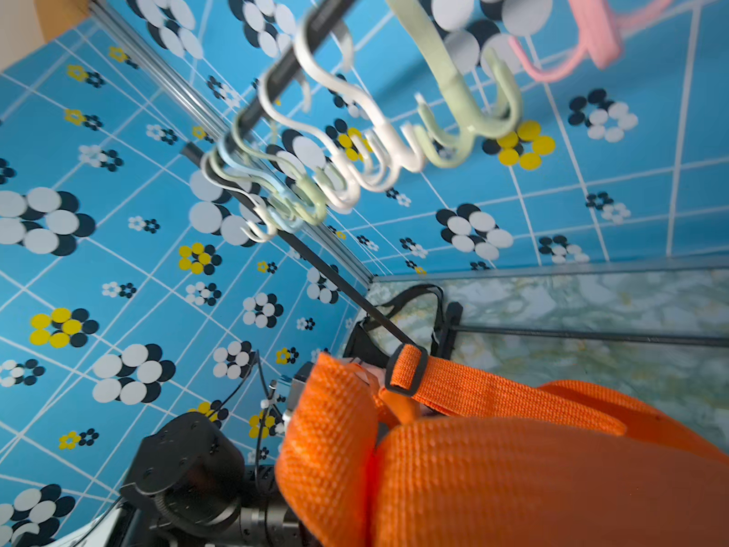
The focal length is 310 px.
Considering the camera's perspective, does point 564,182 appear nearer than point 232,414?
Yes

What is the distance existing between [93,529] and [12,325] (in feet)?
1.67

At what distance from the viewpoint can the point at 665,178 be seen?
1.480 feet

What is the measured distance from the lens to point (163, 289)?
2.354 feet

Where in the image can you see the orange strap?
(518, 473)

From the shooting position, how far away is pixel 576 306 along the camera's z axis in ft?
1.84

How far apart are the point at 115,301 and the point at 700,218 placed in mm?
1081

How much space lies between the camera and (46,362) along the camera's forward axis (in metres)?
0.59

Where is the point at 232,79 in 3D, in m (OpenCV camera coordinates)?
(-0.293, -0.402, 0.659)

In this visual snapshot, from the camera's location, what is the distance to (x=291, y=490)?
6.7 centimetres

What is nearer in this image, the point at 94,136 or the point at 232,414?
the point at 94,136

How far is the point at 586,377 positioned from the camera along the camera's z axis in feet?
1.60

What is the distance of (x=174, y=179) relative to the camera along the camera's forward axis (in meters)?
0.73

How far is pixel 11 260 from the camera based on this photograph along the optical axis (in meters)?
0.56

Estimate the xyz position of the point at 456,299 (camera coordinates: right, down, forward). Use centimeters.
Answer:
(22.2, 5.7, 74.4)

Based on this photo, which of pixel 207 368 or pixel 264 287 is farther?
pixel 264 287

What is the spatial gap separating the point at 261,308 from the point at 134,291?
305 millimetres

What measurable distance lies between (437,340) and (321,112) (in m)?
0.52
